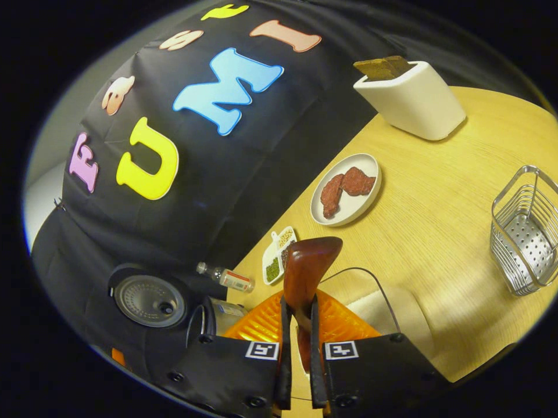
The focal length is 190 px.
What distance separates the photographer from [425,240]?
20.9cm

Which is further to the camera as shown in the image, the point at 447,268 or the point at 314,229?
the point at 314,229

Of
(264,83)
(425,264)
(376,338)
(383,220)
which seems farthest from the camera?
(264,83)

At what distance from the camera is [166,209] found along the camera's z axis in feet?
2.43

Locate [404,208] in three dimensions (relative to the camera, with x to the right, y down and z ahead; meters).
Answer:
(0.220, -0.003, 0.274)

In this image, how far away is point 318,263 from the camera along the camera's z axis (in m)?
0.10

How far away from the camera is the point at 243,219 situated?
793 mm

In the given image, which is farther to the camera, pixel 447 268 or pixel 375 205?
pixel 375 205

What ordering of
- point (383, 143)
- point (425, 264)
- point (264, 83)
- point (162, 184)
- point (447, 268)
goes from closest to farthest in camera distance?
point (447, 268) → point (425, 264) → point (383, 143) → point (264, 83) → point (162, 184)

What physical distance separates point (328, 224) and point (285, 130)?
44.4 cm

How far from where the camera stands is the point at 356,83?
326 mm

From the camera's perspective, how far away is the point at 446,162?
22.2 cm

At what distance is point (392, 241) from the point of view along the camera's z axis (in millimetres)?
264

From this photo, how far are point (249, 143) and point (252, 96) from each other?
208 millimetres

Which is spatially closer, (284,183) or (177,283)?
(177,283)

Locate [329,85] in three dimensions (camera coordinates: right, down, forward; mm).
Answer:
(174, -541, 539)

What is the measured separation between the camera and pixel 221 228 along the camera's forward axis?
2.655 ft

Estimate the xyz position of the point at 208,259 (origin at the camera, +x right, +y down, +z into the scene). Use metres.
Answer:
(-0.370, 0.291, 0.888)

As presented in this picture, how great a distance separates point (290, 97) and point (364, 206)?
0.53m

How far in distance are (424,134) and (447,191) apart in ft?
0.46

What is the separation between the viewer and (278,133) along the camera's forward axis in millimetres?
636

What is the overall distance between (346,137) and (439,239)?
1.945 feet

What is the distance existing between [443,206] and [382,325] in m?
0.22
